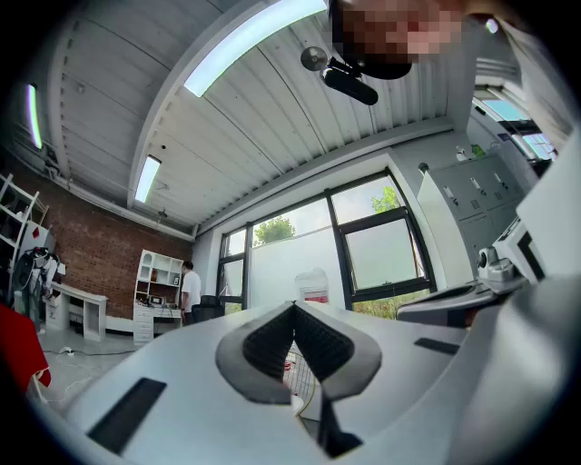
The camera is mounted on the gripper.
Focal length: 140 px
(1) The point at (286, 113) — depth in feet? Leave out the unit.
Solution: 4.0
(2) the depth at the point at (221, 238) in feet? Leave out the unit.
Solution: 9.9
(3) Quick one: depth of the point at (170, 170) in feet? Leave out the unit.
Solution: 5.3
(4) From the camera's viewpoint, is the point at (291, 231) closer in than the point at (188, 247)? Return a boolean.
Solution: true
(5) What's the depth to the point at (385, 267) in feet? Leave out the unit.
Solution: 4.3
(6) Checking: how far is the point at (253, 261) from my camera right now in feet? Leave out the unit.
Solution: 7.8
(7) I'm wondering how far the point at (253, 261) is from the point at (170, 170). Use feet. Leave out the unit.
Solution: 6.8
